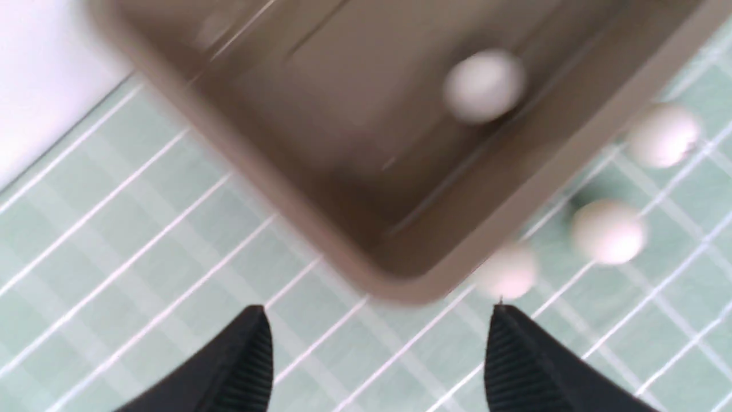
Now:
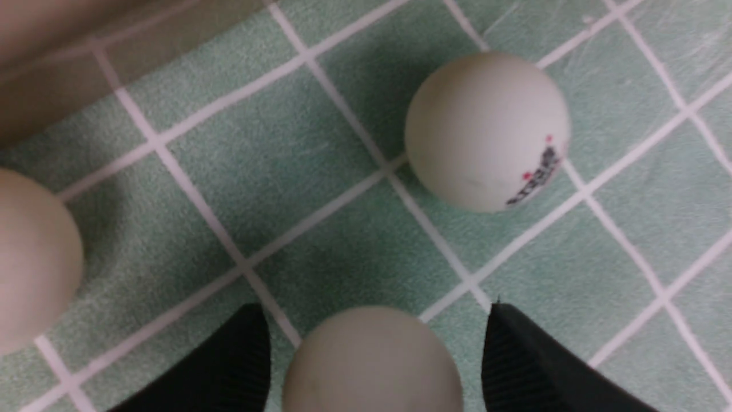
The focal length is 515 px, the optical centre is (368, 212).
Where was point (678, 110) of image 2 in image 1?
out of view
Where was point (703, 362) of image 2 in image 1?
out of view
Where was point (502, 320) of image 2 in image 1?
on the gripper
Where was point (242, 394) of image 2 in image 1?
on the gripper
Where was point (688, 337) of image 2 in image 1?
out of view
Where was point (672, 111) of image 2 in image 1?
out of view
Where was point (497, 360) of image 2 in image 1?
on the gripper
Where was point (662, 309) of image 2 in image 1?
out of view
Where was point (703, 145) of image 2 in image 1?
out of view
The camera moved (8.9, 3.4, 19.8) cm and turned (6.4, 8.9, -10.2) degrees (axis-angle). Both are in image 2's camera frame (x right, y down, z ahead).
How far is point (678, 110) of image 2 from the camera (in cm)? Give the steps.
In image 1: out of view, so can't triangulate
Depth: about 17.2 cm
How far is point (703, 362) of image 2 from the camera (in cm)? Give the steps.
In image 1: out of view, so can't triangulate
Depth: about 15.9 cm
